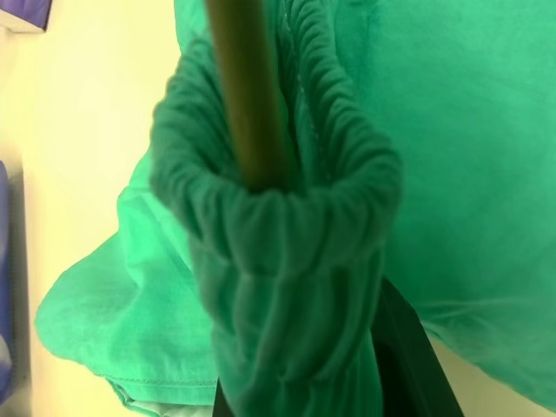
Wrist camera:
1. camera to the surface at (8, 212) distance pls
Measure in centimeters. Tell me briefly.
It's about 35.7 cm away.
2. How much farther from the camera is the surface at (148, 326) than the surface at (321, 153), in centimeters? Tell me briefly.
Approximately 4.9 cm.
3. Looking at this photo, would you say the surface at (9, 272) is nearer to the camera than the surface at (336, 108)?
No.
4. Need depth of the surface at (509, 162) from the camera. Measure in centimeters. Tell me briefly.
11.0 cm from the camera.
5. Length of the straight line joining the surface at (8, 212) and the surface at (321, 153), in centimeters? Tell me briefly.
Close to 41.7 cm.
